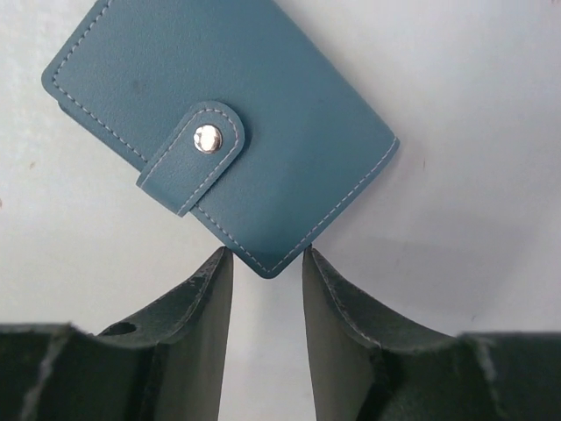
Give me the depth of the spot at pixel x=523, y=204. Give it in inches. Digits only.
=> 7
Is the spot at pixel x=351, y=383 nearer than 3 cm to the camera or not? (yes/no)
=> No
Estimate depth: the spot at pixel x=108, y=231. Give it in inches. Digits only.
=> 7
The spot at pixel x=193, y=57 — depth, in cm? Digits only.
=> 12
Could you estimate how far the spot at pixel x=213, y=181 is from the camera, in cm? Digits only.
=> 13
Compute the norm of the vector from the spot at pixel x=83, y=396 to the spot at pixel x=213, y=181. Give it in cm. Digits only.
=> 10
